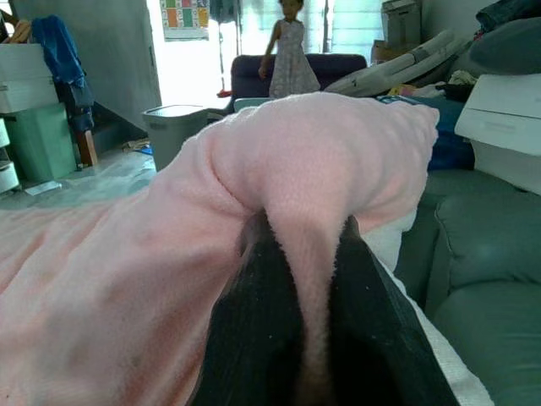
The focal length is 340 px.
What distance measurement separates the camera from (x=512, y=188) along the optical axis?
0.901 m

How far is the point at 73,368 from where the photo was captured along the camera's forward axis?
0.309 ft

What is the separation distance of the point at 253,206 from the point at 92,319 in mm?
55

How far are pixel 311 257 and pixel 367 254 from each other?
0.011 meters

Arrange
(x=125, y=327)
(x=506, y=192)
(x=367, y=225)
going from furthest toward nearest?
(x=506, y=192) → (x=367, y=225) → (x=125, y=327)

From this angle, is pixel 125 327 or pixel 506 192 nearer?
pixel 125 327

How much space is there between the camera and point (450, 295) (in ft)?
2.568

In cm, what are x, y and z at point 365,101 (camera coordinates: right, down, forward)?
(3.4, -3.5, 12.4)

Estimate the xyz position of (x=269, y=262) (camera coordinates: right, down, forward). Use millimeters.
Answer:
(0, 12, 64)

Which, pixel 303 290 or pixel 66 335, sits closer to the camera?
pixel 303 290

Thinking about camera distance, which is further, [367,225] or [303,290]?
[367,225]

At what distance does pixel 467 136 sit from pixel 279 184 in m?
1.115

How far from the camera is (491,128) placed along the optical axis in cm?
93.4

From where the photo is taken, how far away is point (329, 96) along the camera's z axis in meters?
0.112

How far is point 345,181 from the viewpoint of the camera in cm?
7.8

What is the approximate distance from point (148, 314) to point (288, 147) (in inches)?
2.30

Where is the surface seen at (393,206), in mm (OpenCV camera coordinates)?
(45, 3, 125)

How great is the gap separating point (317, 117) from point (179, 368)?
74mm

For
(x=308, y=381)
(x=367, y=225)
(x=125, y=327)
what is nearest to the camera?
(x=308, y=381)

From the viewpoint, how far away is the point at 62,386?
93 mm

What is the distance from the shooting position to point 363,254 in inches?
2.63

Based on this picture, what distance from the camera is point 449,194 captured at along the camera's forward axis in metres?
0.900
